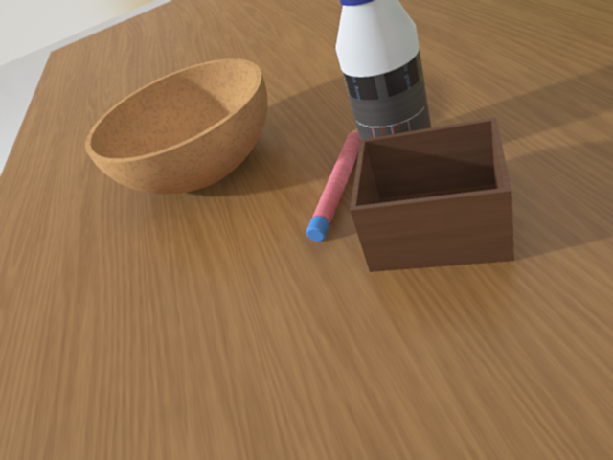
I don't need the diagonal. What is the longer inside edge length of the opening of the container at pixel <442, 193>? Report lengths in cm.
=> 7 centimeters
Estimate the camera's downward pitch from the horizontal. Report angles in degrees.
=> 39 deg
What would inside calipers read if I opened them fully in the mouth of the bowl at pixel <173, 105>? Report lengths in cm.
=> 14 centimeters
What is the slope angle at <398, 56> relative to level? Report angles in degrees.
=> 90 deg
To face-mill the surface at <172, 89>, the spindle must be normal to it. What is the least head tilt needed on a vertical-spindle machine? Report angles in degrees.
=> 82 deg
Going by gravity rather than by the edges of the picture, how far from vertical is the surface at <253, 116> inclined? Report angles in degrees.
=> 9 deg
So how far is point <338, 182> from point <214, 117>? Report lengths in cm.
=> 17 centimeters
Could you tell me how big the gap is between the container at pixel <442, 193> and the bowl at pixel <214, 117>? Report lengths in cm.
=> 10 centimeters
